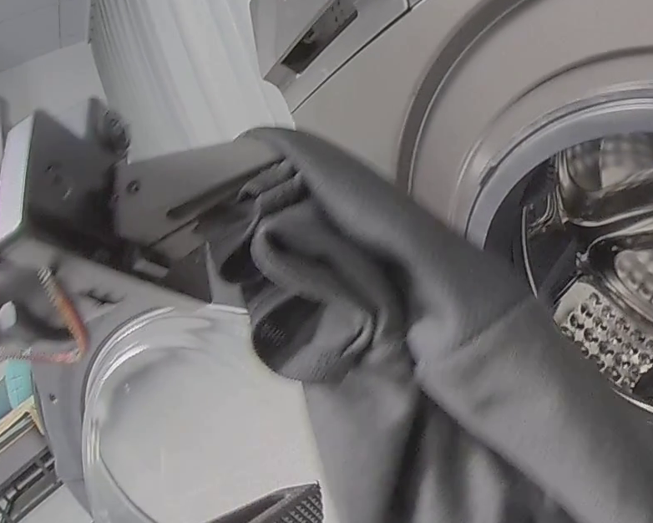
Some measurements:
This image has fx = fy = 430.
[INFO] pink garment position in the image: no pink garment in this image
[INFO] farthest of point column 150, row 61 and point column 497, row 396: point column 150, row 61
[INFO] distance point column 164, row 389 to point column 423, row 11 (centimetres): 37
